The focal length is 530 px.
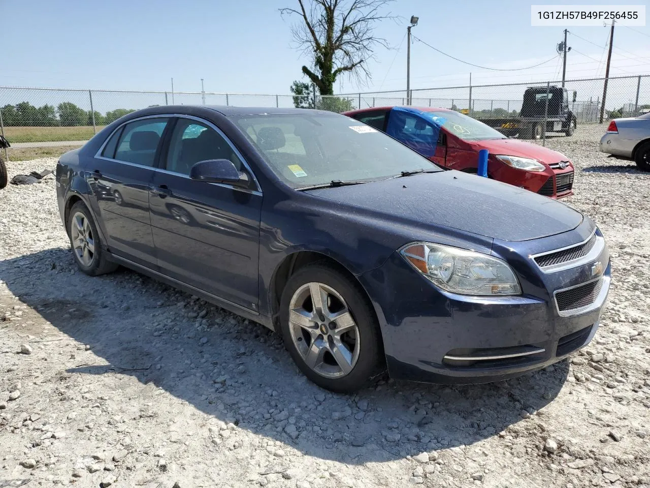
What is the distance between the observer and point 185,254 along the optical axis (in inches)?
151

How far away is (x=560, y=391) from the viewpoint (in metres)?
3.08

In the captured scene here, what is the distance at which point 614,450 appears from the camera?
8.37 ft

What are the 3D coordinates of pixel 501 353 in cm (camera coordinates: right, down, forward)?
(86, 53, 262)

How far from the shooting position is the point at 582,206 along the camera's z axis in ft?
26.3

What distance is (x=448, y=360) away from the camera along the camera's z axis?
2.64m

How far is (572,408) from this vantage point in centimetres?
291

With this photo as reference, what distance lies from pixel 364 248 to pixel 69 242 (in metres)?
4.54

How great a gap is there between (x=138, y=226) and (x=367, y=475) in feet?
9.14

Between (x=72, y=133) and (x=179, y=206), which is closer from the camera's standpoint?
(x=179, y=206)

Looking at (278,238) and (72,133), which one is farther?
(72,133)

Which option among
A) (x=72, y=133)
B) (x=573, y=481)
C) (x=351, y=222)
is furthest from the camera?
(x=72, y=133)

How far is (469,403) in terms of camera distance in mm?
2996

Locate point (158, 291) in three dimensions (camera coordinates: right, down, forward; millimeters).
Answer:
(-1494, 426, 4805)

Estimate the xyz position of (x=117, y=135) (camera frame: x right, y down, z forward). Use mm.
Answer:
(-1889, -980, 4859)

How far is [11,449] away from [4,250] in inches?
167

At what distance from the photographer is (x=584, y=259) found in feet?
9.37

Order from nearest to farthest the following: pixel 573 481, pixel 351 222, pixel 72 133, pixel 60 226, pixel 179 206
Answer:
pixel 573 481 → pixel 351 222 → pixel 179 206 → pixel 60 226 → pixel 72 133

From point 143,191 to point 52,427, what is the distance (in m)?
1.93

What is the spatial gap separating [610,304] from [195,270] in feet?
10.6

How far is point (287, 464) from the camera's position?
8.24 feet

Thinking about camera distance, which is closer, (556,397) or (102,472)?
(102,472)

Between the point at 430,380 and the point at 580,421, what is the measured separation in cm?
83
